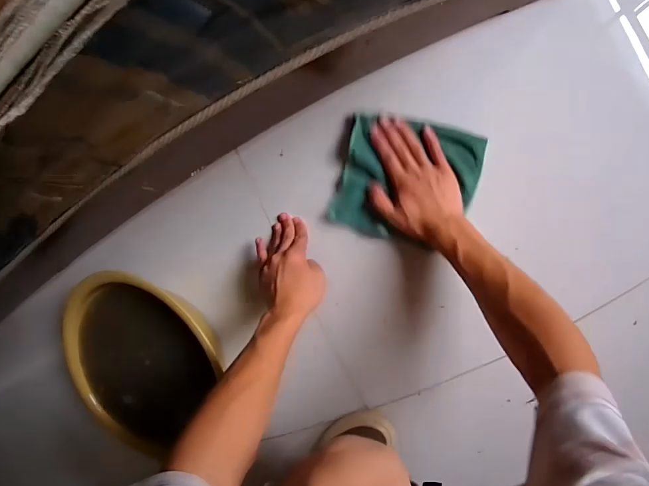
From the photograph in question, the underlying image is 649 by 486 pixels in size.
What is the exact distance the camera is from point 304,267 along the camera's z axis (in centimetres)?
51.6

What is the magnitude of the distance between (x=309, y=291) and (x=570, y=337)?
1.015 feet

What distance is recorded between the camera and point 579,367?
0.32 m

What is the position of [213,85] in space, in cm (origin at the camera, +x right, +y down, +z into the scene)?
(-8.3, -11.4, 27.6)

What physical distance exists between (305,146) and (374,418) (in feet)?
1.42

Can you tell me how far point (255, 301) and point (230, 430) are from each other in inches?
11.62

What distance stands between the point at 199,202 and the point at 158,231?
0.10m

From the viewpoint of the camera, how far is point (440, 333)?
0.57 metres

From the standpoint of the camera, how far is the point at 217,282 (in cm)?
64.4

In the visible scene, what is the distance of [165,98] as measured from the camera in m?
0.26

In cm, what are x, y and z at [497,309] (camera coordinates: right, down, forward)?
(18.5, 7.4, 40.8)

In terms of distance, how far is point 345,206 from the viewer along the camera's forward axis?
565mm

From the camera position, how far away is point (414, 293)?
0.56 meters

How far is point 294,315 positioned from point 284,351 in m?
0.05

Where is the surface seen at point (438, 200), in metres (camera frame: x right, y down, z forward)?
(0.144, -0.053, 0.501)

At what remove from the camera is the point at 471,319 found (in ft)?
1.87

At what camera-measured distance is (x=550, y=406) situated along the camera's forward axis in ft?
0.98

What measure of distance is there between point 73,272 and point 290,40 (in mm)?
710
